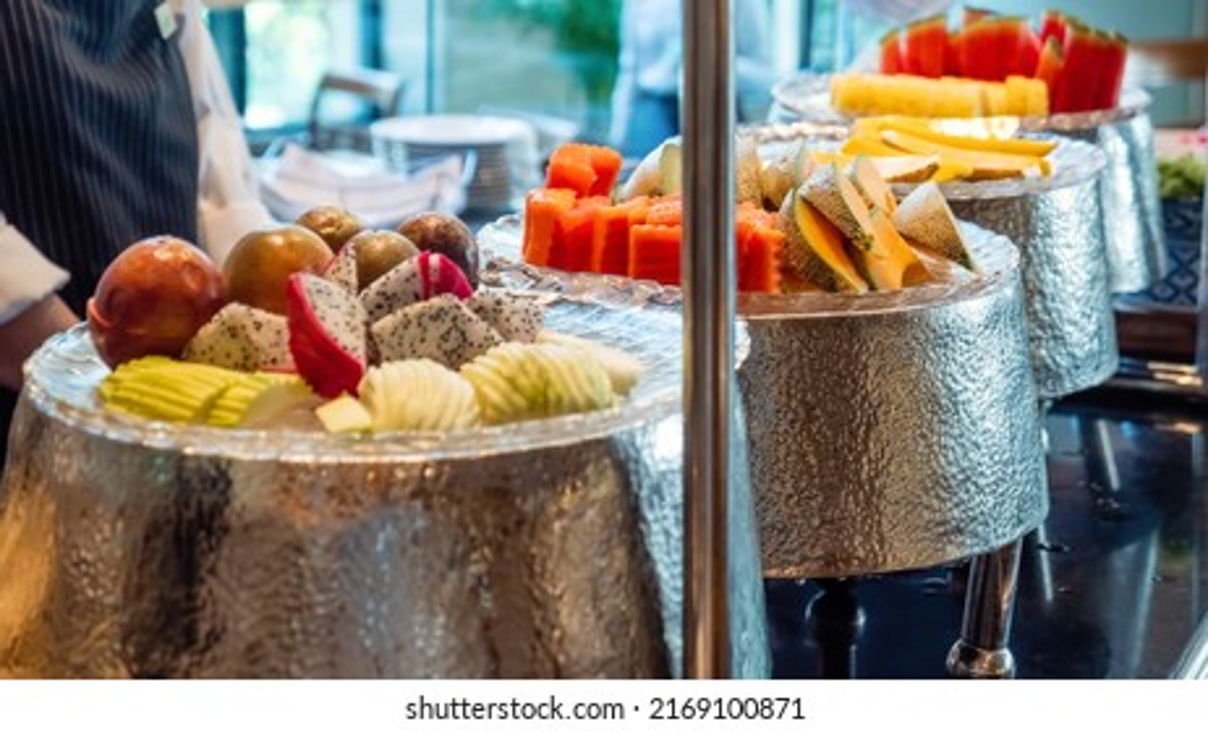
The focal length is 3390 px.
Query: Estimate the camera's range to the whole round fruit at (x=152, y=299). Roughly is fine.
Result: 6 feet
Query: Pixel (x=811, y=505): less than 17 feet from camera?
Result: Yes
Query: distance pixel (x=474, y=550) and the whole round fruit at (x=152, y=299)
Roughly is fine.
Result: 1 foot
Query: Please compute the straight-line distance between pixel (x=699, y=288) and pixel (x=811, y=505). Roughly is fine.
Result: 2 feet
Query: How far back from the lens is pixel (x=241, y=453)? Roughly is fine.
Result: 5 feet
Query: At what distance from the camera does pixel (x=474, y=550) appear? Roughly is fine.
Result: 5 feet
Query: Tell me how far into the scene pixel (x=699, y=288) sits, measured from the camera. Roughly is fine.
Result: 5 feet
